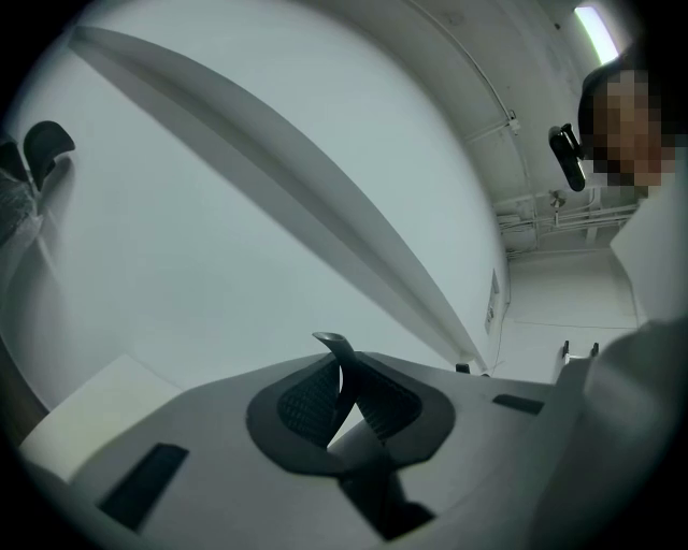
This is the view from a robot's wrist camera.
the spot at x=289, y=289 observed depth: 46.8 centimeters
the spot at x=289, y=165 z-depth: 44.2 centimeters
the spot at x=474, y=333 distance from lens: 87.7 centimeters
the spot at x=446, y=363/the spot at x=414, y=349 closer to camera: the spot at x=414, y=349
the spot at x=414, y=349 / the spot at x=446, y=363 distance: 51.5 centimeters
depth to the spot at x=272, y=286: 44.4 centimeters
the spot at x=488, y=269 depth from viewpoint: 108.5 centimeters
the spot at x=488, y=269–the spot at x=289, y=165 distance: 155.5 centimeters
